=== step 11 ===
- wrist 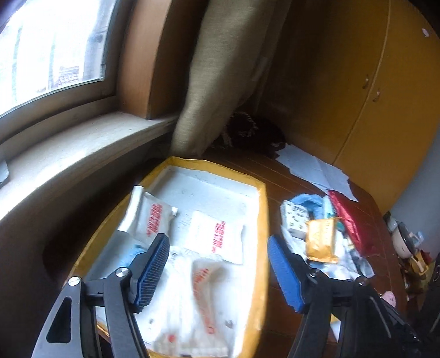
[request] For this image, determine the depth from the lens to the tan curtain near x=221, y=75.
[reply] 11.0 inches
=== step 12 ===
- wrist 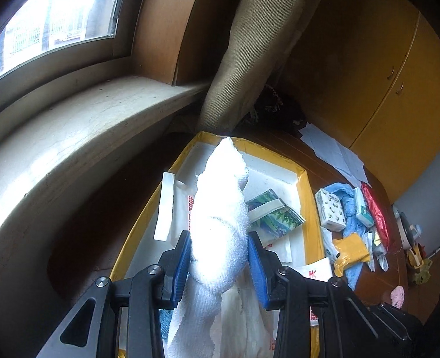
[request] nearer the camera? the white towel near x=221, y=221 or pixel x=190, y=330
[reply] Pixel x=190, y=330
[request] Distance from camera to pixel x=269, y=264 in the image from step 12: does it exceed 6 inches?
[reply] No
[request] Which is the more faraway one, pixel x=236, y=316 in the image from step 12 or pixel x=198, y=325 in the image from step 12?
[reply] Pixel x=236, y=316 in the image from step 12
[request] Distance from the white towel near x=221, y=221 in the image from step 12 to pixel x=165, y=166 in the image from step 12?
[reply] 6.7 inches
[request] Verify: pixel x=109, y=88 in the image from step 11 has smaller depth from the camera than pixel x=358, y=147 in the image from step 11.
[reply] Yes
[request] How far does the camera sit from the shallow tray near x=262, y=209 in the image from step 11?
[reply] 10.8 inches
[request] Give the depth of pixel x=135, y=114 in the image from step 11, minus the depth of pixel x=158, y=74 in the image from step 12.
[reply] 3.2 inches
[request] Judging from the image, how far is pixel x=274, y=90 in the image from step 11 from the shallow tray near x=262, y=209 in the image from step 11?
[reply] 22.2 inches
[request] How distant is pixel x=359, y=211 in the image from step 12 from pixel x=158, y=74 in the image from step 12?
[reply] 16.0 inches
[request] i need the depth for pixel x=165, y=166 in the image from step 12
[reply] 9.9 inches
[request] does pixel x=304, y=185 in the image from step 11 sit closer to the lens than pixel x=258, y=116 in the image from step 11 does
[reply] Yes
